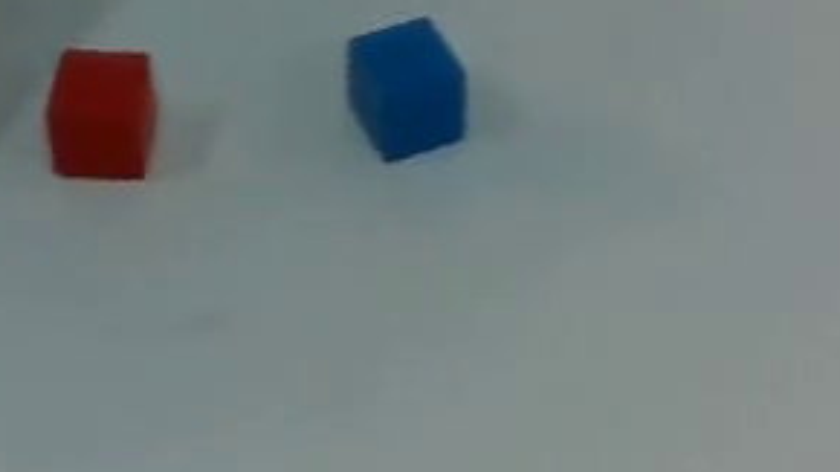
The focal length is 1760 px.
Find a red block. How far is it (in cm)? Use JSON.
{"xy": [105, 105], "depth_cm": 53.9}
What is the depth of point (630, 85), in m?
0.571
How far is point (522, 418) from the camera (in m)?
0.484
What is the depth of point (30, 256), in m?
0.536
